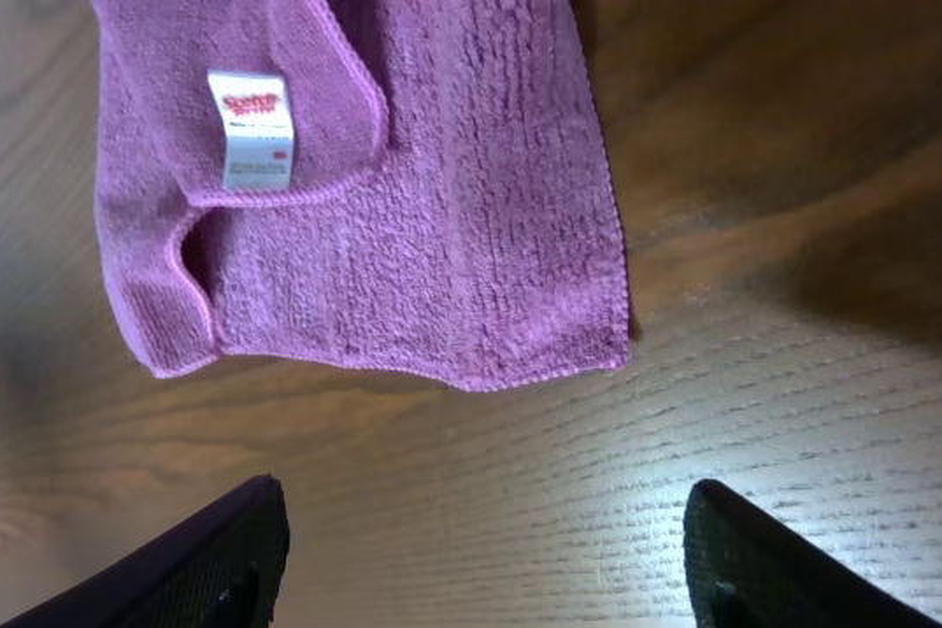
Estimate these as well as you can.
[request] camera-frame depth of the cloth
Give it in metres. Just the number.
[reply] 0.168
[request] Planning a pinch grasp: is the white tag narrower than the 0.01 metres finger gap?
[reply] Nope.
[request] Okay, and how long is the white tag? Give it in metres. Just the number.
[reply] 0.032
